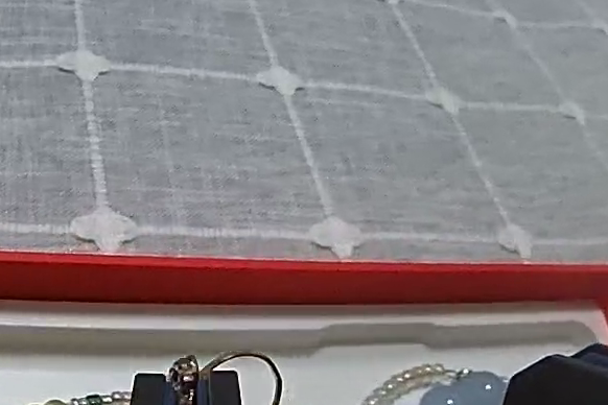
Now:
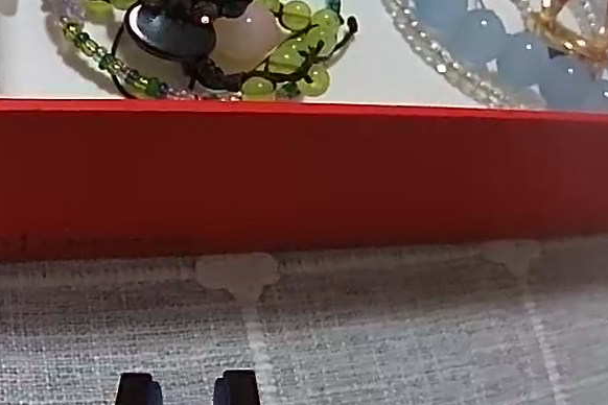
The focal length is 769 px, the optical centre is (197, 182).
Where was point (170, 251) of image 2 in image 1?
out of view
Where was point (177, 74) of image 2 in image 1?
out of view
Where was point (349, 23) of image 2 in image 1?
out of view
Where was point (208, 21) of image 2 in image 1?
out of view
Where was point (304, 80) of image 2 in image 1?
out of view
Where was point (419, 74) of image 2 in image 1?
out of view
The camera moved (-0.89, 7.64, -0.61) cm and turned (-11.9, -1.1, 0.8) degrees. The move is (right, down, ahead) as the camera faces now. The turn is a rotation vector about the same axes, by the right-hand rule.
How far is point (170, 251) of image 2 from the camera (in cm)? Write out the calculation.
Same point in image 1: out of view, so can't triangulate
Depth by eye ≈ 15.5 cm
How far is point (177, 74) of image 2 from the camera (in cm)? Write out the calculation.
Same point in image 1: out of view, so can't triangulate
Depth by eye ≈ 13.3 cm
